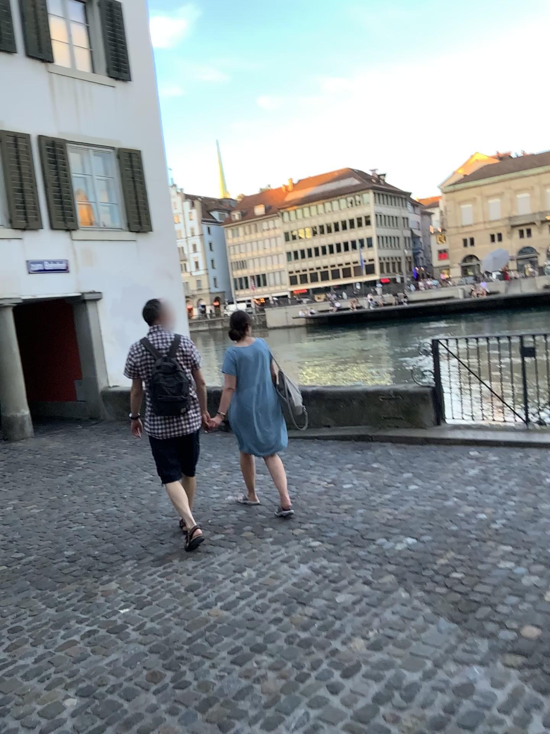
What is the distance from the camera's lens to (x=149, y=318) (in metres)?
4.17

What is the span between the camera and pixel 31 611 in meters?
3.37

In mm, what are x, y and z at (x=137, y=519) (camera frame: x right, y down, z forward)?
(-1070, 1256, 4805)

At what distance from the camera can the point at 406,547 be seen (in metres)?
3.74

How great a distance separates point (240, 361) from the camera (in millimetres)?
4664

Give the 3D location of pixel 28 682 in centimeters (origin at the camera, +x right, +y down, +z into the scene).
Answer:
(-106, 140, 265)

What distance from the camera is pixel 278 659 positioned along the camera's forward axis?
264 centimetres

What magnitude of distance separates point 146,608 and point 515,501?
2708mm

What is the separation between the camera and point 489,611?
2.88 meters

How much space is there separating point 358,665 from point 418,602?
62cm

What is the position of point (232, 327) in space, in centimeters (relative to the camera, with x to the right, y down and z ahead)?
(-32, -25, 472)

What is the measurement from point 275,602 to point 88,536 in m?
1.88

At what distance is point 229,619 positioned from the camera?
3057mm

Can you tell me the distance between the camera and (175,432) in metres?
4.16

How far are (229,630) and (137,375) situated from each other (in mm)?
1824

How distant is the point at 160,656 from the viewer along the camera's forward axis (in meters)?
2.77

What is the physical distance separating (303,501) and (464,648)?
2.38 meters
